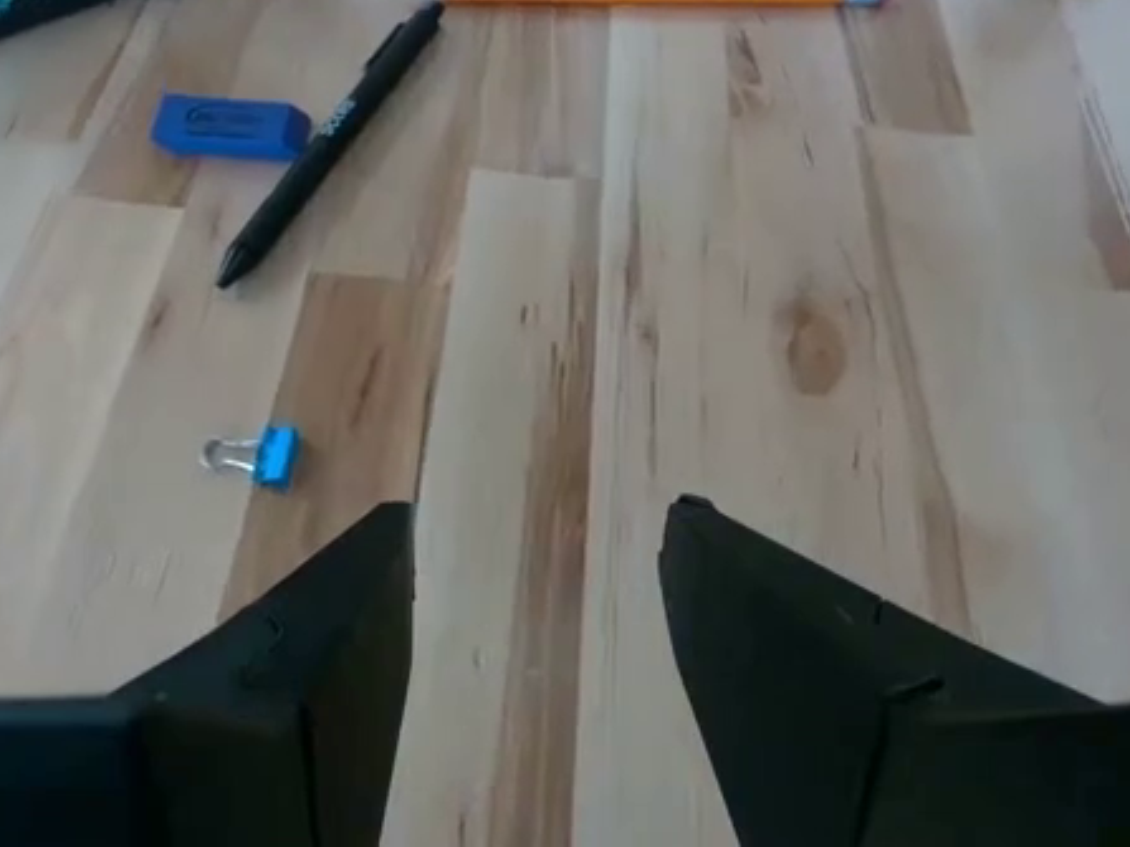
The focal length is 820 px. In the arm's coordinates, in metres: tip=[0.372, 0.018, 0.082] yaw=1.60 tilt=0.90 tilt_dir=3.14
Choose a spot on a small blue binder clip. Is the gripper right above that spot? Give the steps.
Small blue binder clip: pixel (264, 458)
Spot straight below the gripper: (508, 692)
Error right in the image ≈ -0.061 m
Error up in the image ≈ 0.057 m
Image right, in the arm's axes = (cos(yaw), sin(yaw)) = (cos(1.60), sin(1.60)) = (-0.029, 1.000)
Image up, in the arm's axes = (-sin(yaw), cos(yaw)) = (-1.000, -0.029)
Move = error right × image right + error up × image up = -0.061 × (-0.029, 1.000) + 0.057 × (-1.000, -0.029) = (-0.055, -0.063) m
Goal = tip + move = (0.372, 0.018) + (-0.055, -0.063) = (0.317, -0.045) m
Length of the move = √((-0.055)² + (-0.063)²) = 0.084 m
Lined up (within 0.02 m)? 0.084 ≥ 0.02, so no
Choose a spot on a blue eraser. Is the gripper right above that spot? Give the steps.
Blue eraser: pixel (226, 127)
Spot straight below the gripper: (508, 692)
Error right in the image ≈ -0.087 m
Error up in the image ≈ 0.172 m
Image right, in the arm's axes = (cos(yaw), sin(yaw)) = (cos(1.60), sin(1.60)) = (-0.029, 1.000)
Image up, in the arm's axes = (-sin(yaw), cos(yaw)) = (-1.000, -0.029)
Move = error right × image right + error up × image up = -0.087 × (-0.029, 1.000) + 0.172 × (-1.000, -0.029) = (-0.169, -0.092) m
Goal = tip + move = (0.372, 0.018) + (-0.169, -0.092) = (0.203, -0.074) m
Length of the move = √((-0.169)² + (-0.092)²) = 0.192 m
Lined up (within 0.02 m)? 0.192 ≥ 0.02, so no
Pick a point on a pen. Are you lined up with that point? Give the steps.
Pen: pixel (410, 36)
Spot straight below the gripper: (508, 692)
Error right in the image ≈ -0.030 m
Error up in the image ≈ 0.220 m
Image right, in the arm's axes = (cos(yaw), sin(yaw)) = (cos(1.60), sin(1.60)) = (-0.029, 1.000)
Image up, in the arm's axes = (-sin(yaw), cos(yaw)) = (-1.000, -0.029)
Move = error right × image right + error up × image up = -0.030 × (-0.029, 1.000) + 0.220 × (-1.000, -0.029) = (-0.219, -0.036) m
Goal = tip + move = (0.372, 0.018) + (-0.219, -0.036) = (0.153, -0.018) m
Length of the move = √((-0.219)² + (-0.036)²) = 0.222 m
Lined up (within 0.02 m)? 0.222 ≥ 0.02, so no
